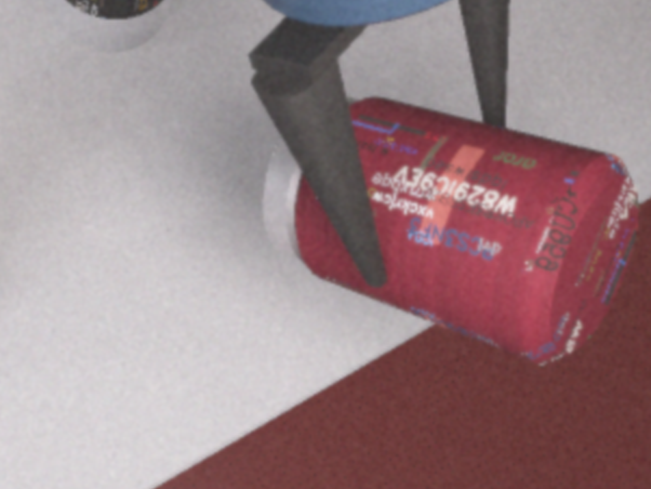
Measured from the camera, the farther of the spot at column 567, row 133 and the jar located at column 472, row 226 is the spot at column 567, row 133.
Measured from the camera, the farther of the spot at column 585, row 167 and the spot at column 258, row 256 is the spot at column 258, row 256.
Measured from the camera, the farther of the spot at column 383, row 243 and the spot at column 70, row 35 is the spot at column 70, row 35.
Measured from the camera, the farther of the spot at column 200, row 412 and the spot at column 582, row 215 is the spot at column 200, row 412.
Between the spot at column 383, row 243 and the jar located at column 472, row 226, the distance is 3.3 centimetres.
